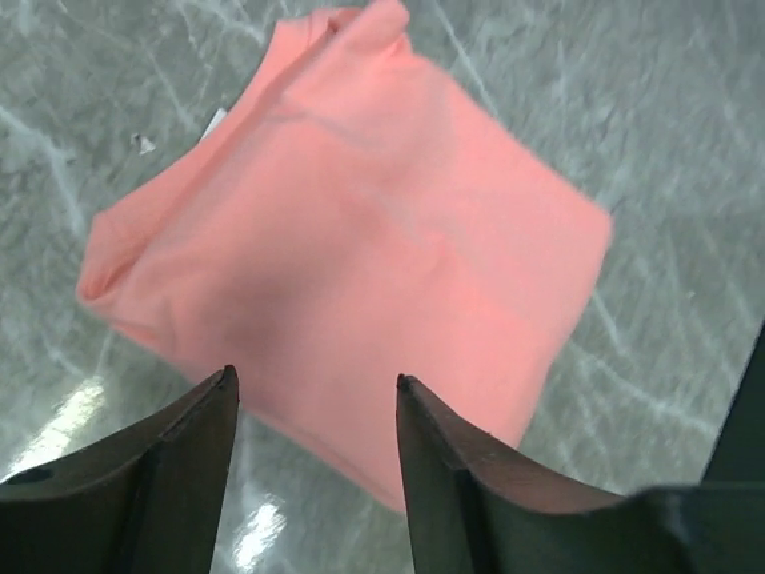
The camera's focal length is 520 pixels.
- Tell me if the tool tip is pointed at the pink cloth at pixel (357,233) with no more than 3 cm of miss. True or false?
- False.
